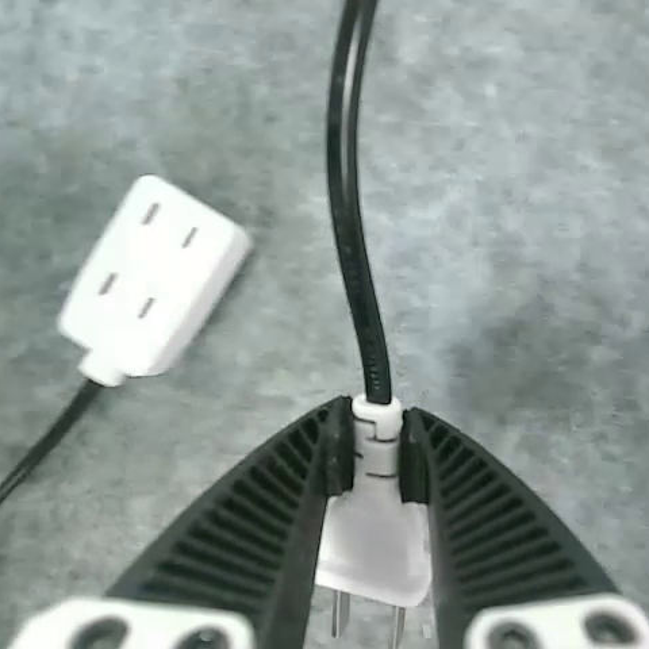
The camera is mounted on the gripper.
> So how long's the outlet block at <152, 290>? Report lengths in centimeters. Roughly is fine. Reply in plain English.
The longest visible dimension of the outlet block at <152, 290> is 6 centimeters.
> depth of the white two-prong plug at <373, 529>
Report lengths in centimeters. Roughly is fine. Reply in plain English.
The white two-prong plug at <373, 529> sits 14 centimeters from the camera.
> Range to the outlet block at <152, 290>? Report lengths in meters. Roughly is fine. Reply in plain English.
Relative to the camera, the outlet block at <152, 290> sits at a depth of 0.17 meters.
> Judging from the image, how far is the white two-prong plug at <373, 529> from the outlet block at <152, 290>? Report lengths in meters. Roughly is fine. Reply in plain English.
The vector from the white two-prong plug at <373, 529> to the outlet block at <152, 290> has a length of 0.09 meters.
